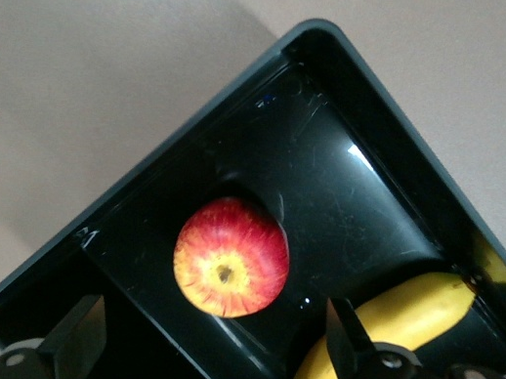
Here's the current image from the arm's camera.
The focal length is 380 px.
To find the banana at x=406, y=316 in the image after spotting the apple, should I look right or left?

right

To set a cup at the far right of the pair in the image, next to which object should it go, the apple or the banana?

the banana

